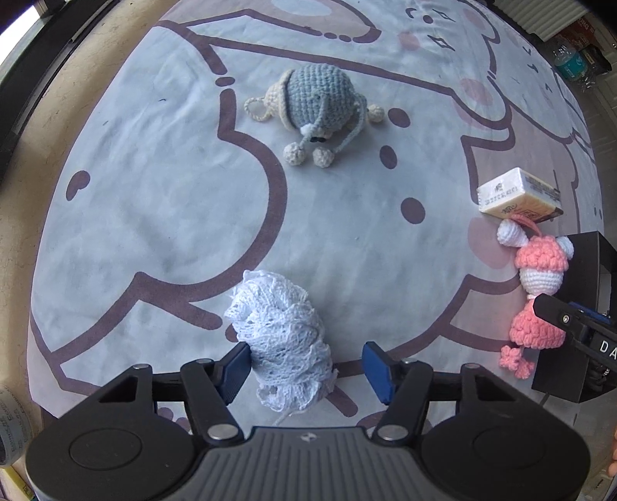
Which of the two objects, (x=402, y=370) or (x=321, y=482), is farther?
(x=402, y=370)

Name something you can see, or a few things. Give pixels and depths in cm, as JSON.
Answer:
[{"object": "printed blanket", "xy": [154, 216], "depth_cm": 17.1}, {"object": "grey crochet toy", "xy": [316, 102], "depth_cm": 14.8}]

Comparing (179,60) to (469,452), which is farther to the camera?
(179,60)

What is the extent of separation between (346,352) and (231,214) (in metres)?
0.12

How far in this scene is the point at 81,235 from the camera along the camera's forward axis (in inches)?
6.35

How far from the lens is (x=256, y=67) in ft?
0.61

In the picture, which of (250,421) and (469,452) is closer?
(469,452)

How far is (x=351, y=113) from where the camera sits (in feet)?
0.53

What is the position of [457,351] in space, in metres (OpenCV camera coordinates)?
(0.123, 0.057, 0.209)

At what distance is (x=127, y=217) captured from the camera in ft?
0.55

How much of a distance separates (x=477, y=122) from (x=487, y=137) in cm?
1.7

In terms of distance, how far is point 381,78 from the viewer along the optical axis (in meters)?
0.20

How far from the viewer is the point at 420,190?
20.4cm

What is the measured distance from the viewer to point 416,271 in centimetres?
20.1

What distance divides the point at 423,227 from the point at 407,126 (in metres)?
0.09

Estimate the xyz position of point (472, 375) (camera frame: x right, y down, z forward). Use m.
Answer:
(0.056, 0.032, 0.082)

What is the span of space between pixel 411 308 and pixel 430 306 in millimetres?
18

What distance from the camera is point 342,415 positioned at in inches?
7.46
